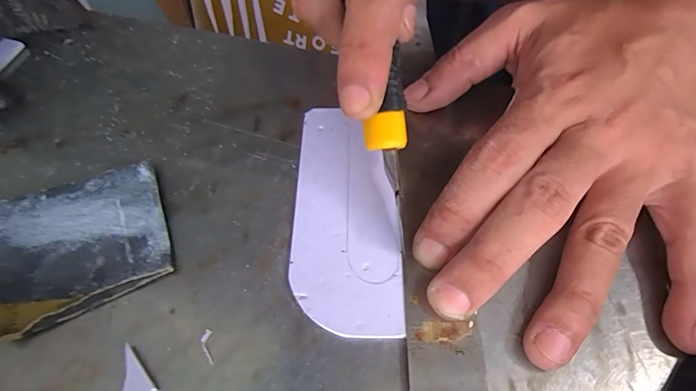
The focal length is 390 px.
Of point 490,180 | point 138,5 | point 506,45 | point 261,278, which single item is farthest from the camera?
point 138,5

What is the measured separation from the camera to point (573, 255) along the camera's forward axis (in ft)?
0.433

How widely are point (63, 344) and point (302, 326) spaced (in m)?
0.082

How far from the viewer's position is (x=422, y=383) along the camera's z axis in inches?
4.85

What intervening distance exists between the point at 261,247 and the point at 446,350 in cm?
8.0

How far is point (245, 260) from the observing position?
15.4cm

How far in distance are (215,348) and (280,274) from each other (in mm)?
33

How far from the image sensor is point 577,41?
15.5 cm

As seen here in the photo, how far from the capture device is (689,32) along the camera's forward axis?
0.150m

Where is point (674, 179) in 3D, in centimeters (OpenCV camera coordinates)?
(12.6, -0.6, 14.3)

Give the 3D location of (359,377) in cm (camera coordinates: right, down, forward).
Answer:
(0.4, 6.1, 12.8)

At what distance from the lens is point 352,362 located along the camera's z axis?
0.131 m

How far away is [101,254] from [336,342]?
0.318ft

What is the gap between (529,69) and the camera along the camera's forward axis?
158 mm

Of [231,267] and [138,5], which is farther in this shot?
[138,5]

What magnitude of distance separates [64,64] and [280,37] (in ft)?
2.394

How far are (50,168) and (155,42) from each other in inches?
3.65

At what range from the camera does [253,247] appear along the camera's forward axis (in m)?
0.157

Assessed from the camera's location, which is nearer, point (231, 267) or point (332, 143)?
point (231, 267)

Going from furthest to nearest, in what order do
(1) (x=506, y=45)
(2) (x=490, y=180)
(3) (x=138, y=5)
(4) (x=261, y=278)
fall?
(3) (x=138, y=5)
(1) (x=506, y=45)
(4) (x=261, y=278)
(2) (x=490, y=180)

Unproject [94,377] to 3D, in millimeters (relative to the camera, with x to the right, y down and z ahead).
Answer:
(-84, 61, 134)

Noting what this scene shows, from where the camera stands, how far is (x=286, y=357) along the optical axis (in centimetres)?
13.4

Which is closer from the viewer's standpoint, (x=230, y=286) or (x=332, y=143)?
(x=230, y=286)
